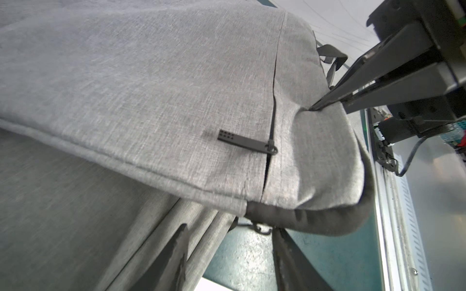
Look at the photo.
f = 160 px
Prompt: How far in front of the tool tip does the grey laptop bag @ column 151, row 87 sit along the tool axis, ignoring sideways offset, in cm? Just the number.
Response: 5.5

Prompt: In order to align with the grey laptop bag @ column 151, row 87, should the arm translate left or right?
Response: left

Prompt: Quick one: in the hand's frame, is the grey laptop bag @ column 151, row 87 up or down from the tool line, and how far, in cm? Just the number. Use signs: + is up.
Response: 6.9

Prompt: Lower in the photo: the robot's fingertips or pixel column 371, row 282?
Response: pixel column 371, row 282

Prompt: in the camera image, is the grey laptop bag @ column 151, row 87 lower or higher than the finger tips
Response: higher

